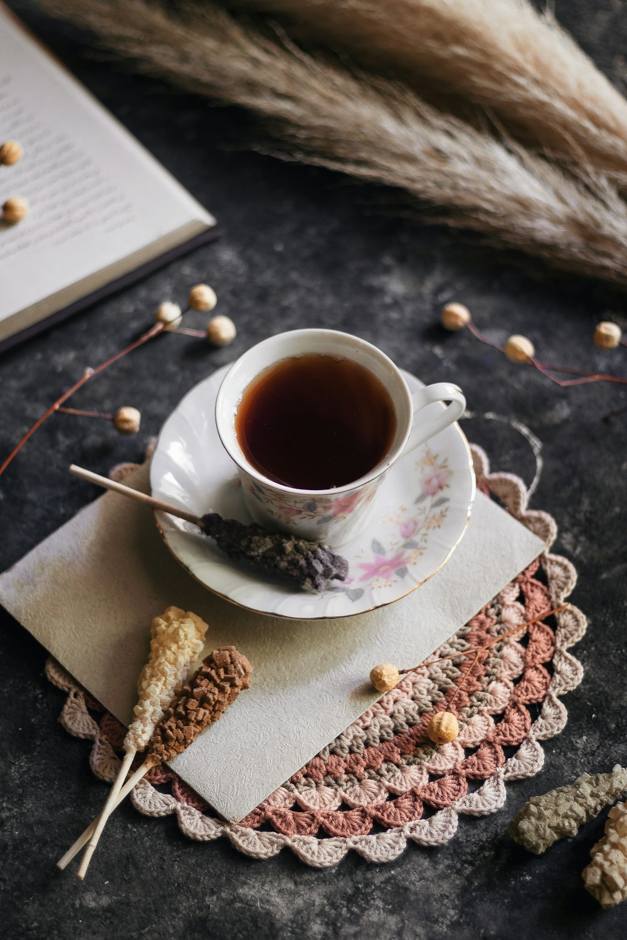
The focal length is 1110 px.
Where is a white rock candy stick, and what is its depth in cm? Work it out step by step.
Position in the image: (153, 695)
Opposite edges: (82, 866), (189, 611)
Size in pixels = √((189 - 82)² + (866 - 611)²) = 277 px
Actual size ≈ 11.8 cm
Distance = focal length · actual size / size in pixels = 1110 · 11.8 / 277 = 47.3 cm
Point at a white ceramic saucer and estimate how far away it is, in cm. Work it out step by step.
Position in the image: (373, 554)
Opposite edges: (153, 496), (461, 537)
Size in pixels = √((461 - 153)² + (537 - 496)²) = 311 px
Actual size ≈ 14.0 cm
Distance = focal length · actual size / size in pixels = 1110 · 14.0 / 311 = 50.0 cm
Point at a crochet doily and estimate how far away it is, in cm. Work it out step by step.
Position in the image: (392, 733)
Opposite edges: (185, 831), (584, 631)
Size in pixels = √((584 - 185)² + (831 - 631)²) = 446 px
Actual size ≈ 19.6 cm
Distance = focal length · actual size / size in pixels = 1110 · 19.6 / 446 = 48.8 cm
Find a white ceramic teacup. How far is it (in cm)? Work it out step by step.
Position in the image: (354, 494)
Opposite edges: (246, 500), (446, 381)
Size in pixels = √((446 - 246)² + (500 - 381)²) = 233 px
Actual size ≈ 9.9 cm
Distance = focal length · actual size / size in pixels = 1110 · 9.9 / 233 = 47.2 cm
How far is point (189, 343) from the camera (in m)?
0.592
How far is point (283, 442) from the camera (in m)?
0.478
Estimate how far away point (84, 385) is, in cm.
57.9
